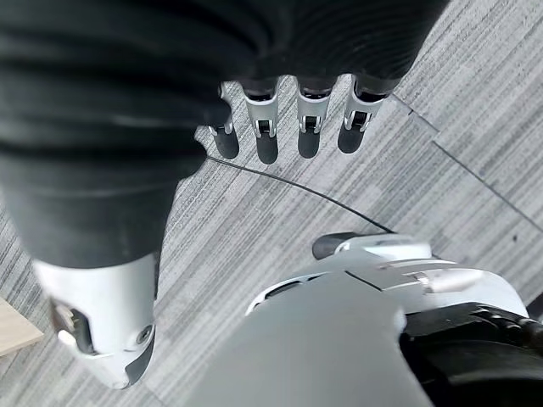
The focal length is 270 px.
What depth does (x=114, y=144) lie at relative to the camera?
6.4cm

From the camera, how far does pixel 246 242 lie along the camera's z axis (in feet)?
2.10

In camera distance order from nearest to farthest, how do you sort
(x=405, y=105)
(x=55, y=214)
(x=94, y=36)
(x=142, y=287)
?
1. (x=94, y=36)
2. (x=55, y=214)
3. (x=142, y=287)
4. (x=405, y=105)

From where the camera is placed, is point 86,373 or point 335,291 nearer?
point 335,291

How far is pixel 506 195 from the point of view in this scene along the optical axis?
525 millimetres

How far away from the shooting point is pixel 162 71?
0.198 ft

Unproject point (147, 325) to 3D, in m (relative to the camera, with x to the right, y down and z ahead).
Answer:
(-0.048, 0.047, 0.117)

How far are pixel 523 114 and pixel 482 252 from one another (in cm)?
27.8

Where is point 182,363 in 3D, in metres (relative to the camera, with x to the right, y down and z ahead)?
(-0.193, 0.379, 0.695)

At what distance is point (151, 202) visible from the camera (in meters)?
0.08

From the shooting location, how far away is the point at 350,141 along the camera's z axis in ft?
0.61

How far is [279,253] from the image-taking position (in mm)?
624

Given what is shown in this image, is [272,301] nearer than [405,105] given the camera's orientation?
Yes

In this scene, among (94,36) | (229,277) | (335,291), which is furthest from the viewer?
(229,277)

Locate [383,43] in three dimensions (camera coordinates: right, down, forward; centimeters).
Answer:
(3.8, -5.2, 8.1)

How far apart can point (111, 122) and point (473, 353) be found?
139mm

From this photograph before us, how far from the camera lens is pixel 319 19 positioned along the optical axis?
63 mm

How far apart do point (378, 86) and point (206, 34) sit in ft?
0.29

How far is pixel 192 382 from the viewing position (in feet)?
2.27

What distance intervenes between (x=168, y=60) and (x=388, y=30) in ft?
0.20

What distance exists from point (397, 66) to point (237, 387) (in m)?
0.12

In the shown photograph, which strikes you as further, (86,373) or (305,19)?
(86,373)

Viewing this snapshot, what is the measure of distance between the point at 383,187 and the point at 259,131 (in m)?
0.46
